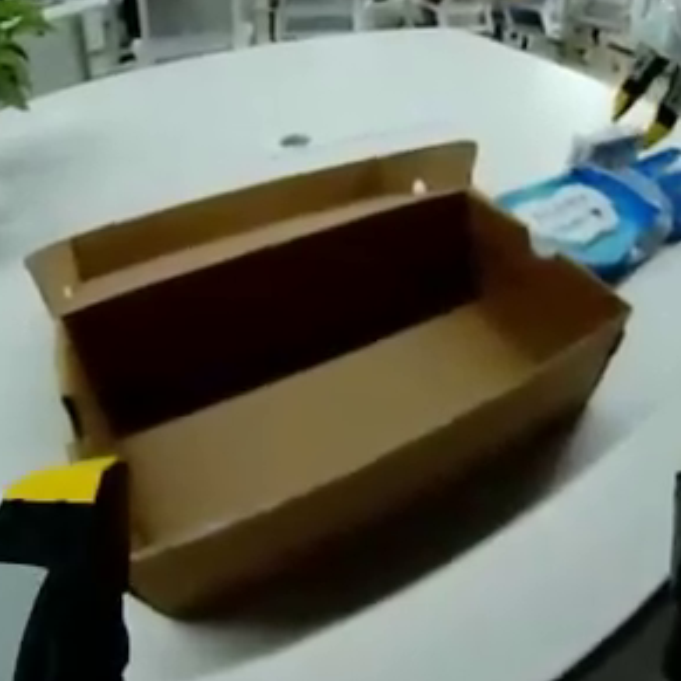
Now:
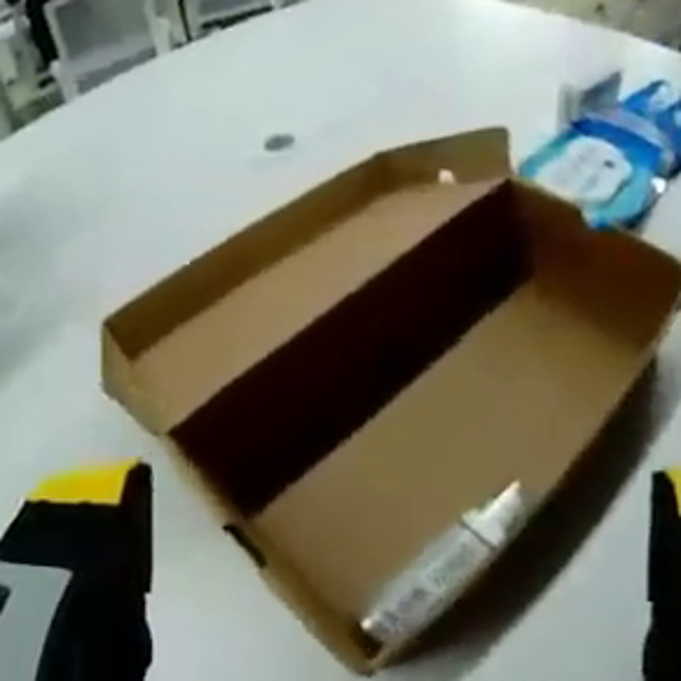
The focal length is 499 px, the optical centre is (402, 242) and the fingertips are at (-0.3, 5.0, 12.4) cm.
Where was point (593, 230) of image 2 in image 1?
[541, 257]
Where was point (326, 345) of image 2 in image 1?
[240, 292]
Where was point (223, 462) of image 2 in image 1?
[108, 363]
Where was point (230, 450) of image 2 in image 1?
[121, 356]
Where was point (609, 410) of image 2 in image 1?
[476, 419]
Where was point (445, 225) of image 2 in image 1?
[382, 214]
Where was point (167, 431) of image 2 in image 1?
[61, 316]
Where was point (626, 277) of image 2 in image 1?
[562, 307]
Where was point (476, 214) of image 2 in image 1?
[423, 215]
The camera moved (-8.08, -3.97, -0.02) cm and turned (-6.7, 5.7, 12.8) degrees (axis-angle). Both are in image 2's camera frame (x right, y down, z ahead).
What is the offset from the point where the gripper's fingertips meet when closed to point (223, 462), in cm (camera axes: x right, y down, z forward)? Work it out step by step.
Match in image 1: (108, 363)
Lens distortion: too large to triangulate
Depth ≈ 25.5 cm
Right of the camera ≈ -10.3 cm
Down from the camera ≈ 12.7 cm
Offset = (right, down, depth) - fingertips = (-10.3, 12.7, 25.5) - (-0.3, 5.0, 12.4) = (-10.0, 7.7, 13.1) cm
Is that point where the fingertips would close? no
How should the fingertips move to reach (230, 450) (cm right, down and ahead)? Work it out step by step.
Match in image 1: (121, 356)
Lens distortion: too large to triangulate
Depth ≈ 25.6 cm
Right of the camera ≈ -9.8 cm
Down from the camera ≈ 11.9 cm
Offset = (right, down, depth) - fingertips = (-9.8, 11.9, 25.6) - (-0.3, 5.0, 12.4) = (-9.5, 6.9, 13.2) cm
Is that point where the fingertips would close? no
